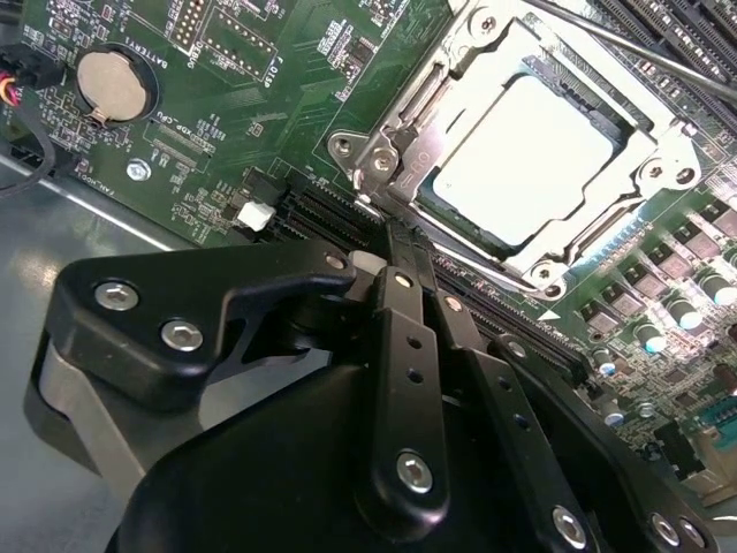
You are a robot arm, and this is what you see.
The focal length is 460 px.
Work out how far the coin battery @ (111, 84) is from the camera's viewpoint. Report lengths in cm. Reply in plain English. About 13.2 cm from the camera.
camera to the thin metal locking lever @ (636, 47) distance pls
Report lengths in cm. Reply in plain English. Its depth is about 12.4 cm.
Less than 10 cm between the lens and pixel (586, 350)? Yes or no? no
I need the depth offset of the silver cpu cover @ (662, 156) relative to pixel (109, 373), please. Report lengths in cm. Reply in plain English. It's 7.0 cm deeper.
